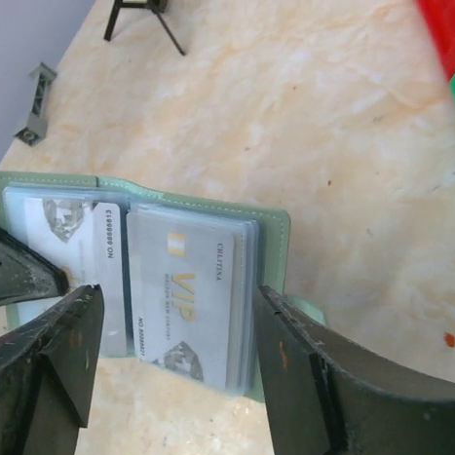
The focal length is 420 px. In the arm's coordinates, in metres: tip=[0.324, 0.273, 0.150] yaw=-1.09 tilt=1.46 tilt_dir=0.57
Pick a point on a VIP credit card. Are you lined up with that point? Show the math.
VIP credit card: pixel (181, 252)
Going straight down, the gripper lands at: (319, 374)
Offset right in the image ~ -0.017 m
Offset up in the image ~ 0.035 m
Image right, in the arm's axes = (cos(yaw), sin(yaw)) = (cos(-1.09), sin(-1.09)) = (0.462, -0.887)
Image up, in the arm's axes = (-sin(yaw), cos(yaw)) = (0.887, 0.462)
Move = offset right * image right + offset up * image up = -0.017 * (0.462, -0.887) + 0.035 * (0.887, 0.462) = (0.023, 0.031) m
Target = tip + move = (0.324, 0.273) + (0.023, 0.031) = (0.347, 0.304) m
Distance to move = sqrt(0.023**2 + 0.031**2) = 0.039 m
Lined up (within 0.02 m)? 0.039 >= 0.02, so no
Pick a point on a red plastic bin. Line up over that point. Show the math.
Red plastic bin: pixel (454, 38)
Going straight down, the gripper lands at: (319, 374)
Offset right in the image ~ 0.123 m
Offset up in the image ~ 0.151 m
Image right, in the arm's axes = (cos(yaw), sin(yaw)) = (cos(-1.09), sin(-1.09)) = (0.462, -0.887)
Image up, in the arm's axes = (-sin(yaw), cos(yaw)) = (0.887, 0.462)
Move = offset right * image right + offset up * image up = 0.123 * (0.462, -0.887) + 0.151 * (0.887, 0.462) = (0.191, -0.039) m
Target = tip + move = (0.324, 0.273) + (0.191, -0.039) = (0.515, 0.234) m
Distance to move = sqrt(0.191**2 + (-0.039)**2) = 0.195 m
Lined up to begin with (within 0.02 m)? 0.195 >= 0.02, so no
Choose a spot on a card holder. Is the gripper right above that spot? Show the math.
Card holder: pixel (124, 194)
Going straight down, the gripper lands at: (319, 374)
Offset right in the image ~ -0.037 m
Offset up in the image ~ 0.065 m
Image right, in the arm's axes = (cos(yaw), sin(yaw)) = (cos(-1.09), sin(-1.09)) = (0.462, -0.887)
Image up, in the arm's axes = (-sin(yaw), cos(yaw)) = (0.887, 0.462)
Move = offset right * image right + offset up * image up = -0.037 * (0.462, -0.887) + 0.065 * (0.887, 0.462) = (0.041, 0.063) m
Target = tip + move = (0.324, 0.273) + (0.041, 0.063) = (0.365, 0.336) m
Distance to move = sqrt(0.041**2 + 0.063**2) = 0.075 m
Lined up (within 0.02 m)? 0.075 >= 0.02, so no
